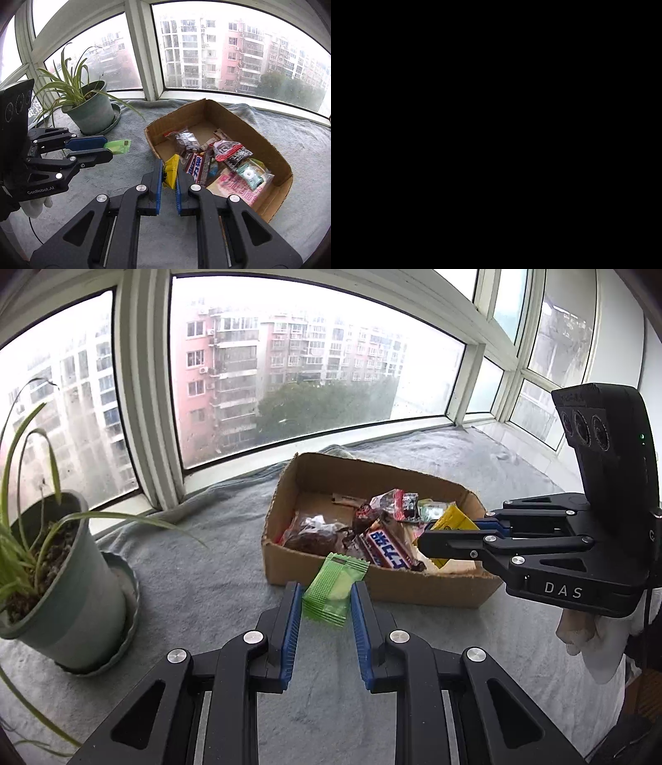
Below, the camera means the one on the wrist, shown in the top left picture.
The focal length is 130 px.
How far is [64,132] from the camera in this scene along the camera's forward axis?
0.484ft

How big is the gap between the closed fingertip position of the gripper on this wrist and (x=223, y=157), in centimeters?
10.3

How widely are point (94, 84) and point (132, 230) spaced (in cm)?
41.1

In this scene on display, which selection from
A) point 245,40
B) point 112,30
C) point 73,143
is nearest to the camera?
point 73,143

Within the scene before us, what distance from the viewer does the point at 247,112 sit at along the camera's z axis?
30.7cm

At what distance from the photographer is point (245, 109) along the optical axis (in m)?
0.31

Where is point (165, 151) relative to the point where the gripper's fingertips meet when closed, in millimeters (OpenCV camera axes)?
(-3, 8, 138)

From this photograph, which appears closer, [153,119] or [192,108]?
[192,108]

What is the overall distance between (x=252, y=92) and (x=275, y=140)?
171 mm

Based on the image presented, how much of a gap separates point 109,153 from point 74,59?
0.52m

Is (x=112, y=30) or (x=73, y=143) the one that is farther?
(x=112, y=30)

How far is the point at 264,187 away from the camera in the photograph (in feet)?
0.44

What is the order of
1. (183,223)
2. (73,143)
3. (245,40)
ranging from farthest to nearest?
1. (245,40)
2. (183,223)
3. (73,143)

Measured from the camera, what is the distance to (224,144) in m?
0.20

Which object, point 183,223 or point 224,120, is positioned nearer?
point 183,223

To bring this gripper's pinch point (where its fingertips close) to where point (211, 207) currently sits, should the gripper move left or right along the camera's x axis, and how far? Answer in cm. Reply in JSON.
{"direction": "right", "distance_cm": 2.5}

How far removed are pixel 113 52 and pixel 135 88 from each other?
0.517ft

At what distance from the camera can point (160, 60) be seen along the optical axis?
342 mm

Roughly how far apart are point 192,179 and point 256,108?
1.190 feet

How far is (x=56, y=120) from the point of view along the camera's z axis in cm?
45.6

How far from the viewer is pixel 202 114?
30.5 centimetres

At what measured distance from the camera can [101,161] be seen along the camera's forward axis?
136 mm

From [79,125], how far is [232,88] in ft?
1.55

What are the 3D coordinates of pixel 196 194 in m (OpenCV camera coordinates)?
(0.019, 0.040, 0.072)

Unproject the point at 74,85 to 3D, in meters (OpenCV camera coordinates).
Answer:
(-0.239, -0.119, 0.253)

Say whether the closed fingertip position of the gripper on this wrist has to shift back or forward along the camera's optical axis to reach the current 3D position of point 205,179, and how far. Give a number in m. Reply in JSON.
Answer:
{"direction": "forward", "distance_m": 0.048}

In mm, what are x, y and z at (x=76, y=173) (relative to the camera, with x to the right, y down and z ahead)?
(-97, 46, 108)
